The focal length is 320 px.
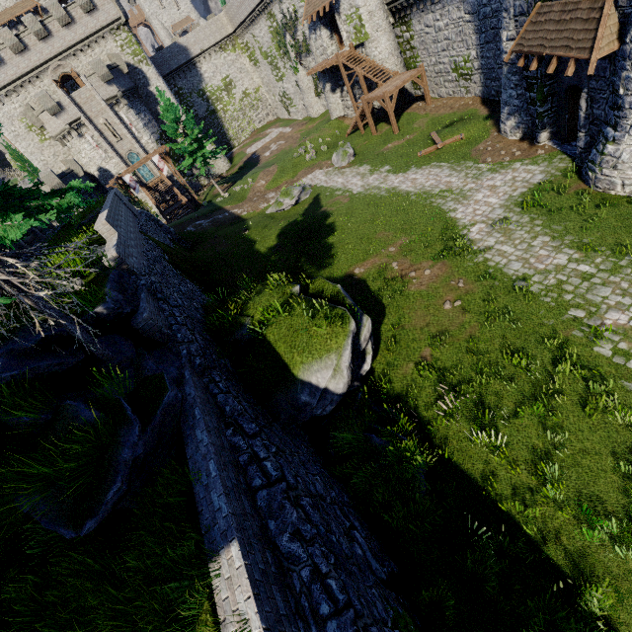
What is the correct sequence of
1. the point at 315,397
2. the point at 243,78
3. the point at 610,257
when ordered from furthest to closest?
the point at 243,78 > the point at 610,257 > the point at 315,397

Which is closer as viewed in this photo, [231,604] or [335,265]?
[231,604]

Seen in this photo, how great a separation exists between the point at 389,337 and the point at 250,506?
820cm

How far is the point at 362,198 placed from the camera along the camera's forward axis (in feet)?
71.1

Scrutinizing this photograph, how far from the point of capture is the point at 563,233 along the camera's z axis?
1188 centimetres

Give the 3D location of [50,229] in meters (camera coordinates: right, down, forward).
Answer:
(-16.27, -5.30, 19.39)

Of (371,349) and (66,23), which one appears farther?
(66,23)

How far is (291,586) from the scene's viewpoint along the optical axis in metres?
4.69

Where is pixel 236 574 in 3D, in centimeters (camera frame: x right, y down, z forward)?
(-105, 342, 418)

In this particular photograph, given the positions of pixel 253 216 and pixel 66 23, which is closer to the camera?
pixel 253 216

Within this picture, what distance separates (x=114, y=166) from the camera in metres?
40.9

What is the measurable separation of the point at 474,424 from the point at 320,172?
26.8 meters

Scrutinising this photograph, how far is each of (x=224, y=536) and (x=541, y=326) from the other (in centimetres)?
1025

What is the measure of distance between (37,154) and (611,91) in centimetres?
5498

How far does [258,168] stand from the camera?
39.2m

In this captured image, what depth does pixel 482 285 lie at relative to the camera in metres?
11.9

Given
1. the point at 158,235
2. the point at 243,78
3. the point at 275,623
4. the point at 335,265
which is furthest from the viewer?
the point at 243,78

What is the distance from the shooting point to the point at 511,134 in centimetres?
1809

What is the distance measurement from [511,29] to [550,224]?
428 inches

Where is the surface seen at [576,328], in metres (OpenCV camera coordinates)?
(7.66, 0.36, 9.30)

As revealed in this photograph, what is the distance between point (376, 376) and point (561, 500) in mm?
5733

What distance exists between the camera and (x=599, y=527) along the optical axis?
6.21 m

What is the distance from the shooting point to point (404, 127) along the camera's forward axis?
2669 centimetres
